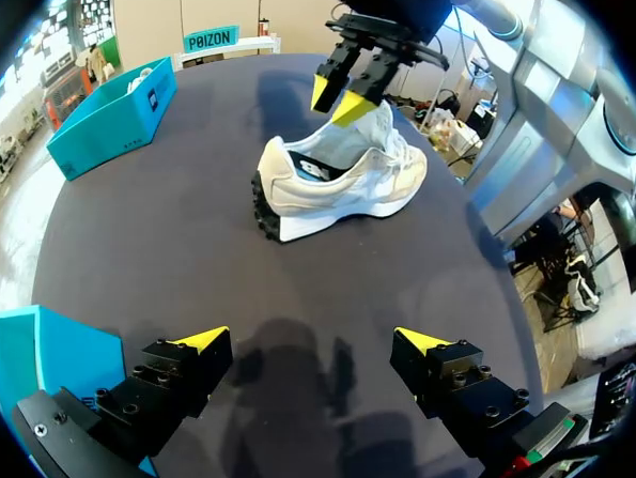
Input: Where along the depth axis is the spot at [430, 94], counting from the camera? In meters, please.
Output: 2.119 meters
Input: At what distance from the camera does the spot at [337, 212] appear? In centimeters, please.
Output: 28.5 centimeters
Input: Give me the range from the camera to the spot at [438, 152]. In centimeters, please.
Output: 182.7 centimeters
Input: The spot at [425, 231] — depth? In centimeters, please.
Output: 33.1 centimeters
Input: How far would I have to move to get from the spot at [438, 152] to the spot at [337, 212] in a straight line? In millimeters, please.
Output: 2071 millimeters
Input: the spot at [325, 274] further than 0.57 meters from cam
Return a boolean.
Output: false
